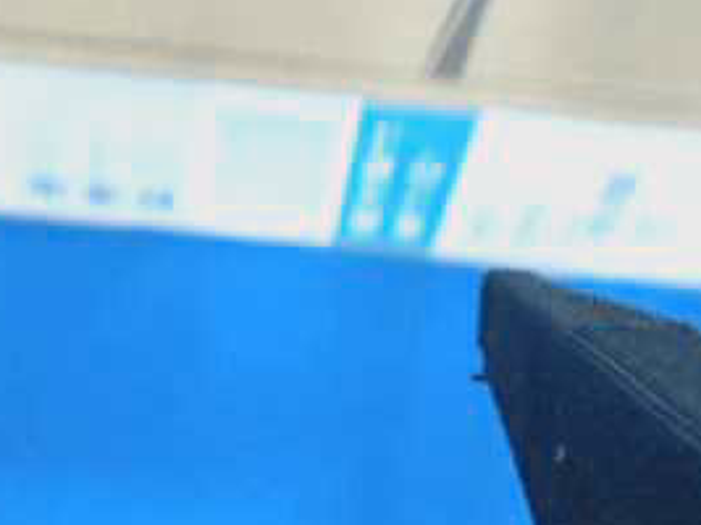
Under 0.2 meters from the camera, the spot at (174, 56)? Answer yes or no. no
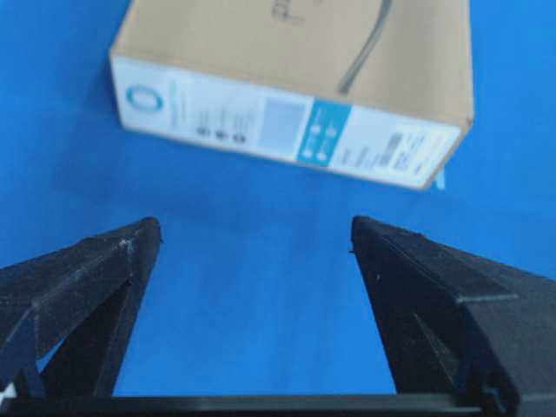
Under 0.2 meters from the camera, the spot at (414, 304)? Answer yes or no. yes
